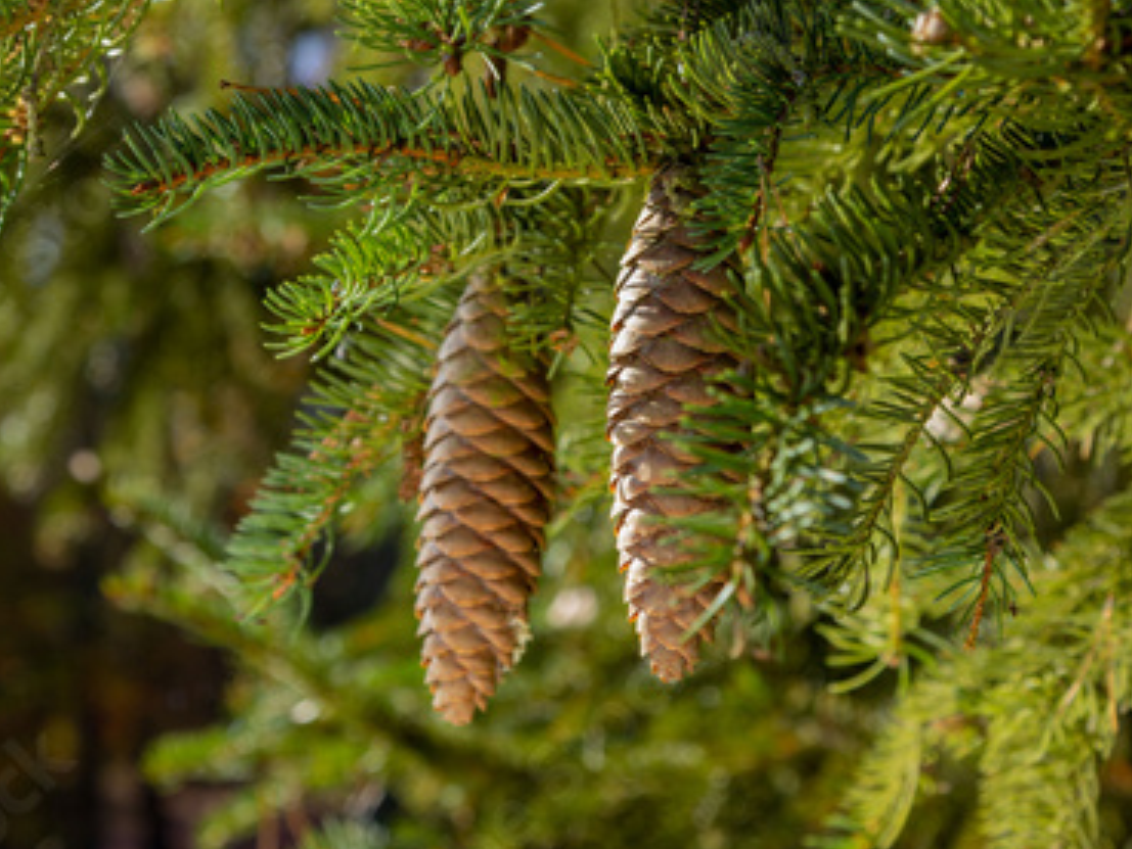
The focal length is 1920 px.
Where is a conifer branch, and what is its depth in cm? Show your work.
Position in the image: (394, 139)
Edge pixels: (111, 163), (688, 133)
Size in the image = sqrt((688 - 111)^2 + (163 - 133)^2) = 578 px
True size: about 12.6 cm
Distance = focal length * true size / size in the image = 1920 * 12.6 / 578 = 41.9 cm
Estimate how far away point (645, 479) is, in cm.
39.0
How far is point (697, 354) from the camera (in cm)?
39.8
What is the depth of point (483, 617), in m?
0.447
